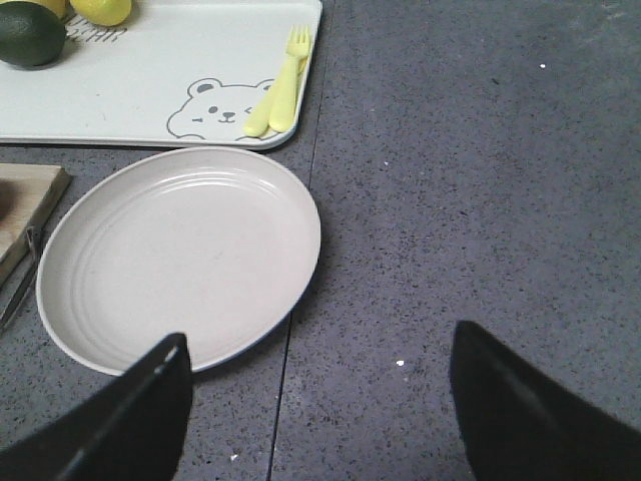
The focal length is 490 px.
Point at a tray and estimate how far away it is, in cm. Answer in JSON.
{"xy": [138, 82], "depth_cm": 52.0}
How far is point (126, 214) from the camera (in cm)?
39.9
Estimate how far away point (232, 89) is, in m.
0.500
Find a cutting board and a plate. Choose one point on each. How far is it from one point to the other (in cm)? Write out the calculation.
Cutting board: at (32, 189), depth ≈ 41.1 cm
Plate: at (196, 243), depth ≈ 38.0 cm
Difference across the image ≈ 14.9 cm
Depth difference = 41.1 − 38.0 = 3.1 cm
Total distance = √(difference across the image² + depth difference²) = √(14.9² + 3.1²) = 15.2 cm
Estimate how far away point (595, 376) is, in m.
0.294
